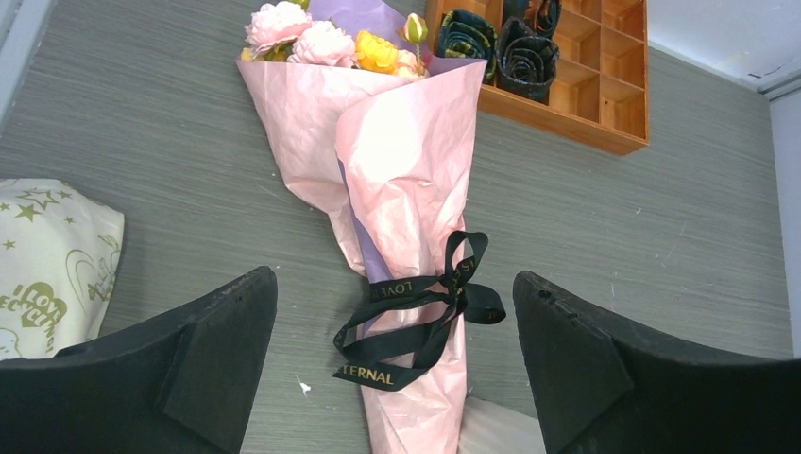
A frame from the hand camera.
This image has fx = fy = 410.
[request] If you stood opposite the camera facing the lens, which side is the beige printed cloth at (59,229) on, left or right?
[reply] right
[request] To tap the black strap at (471,300) on the edge nearest to the gripper, which edge should the gripper aim for, right or left as seen by the camera?
[reply] left
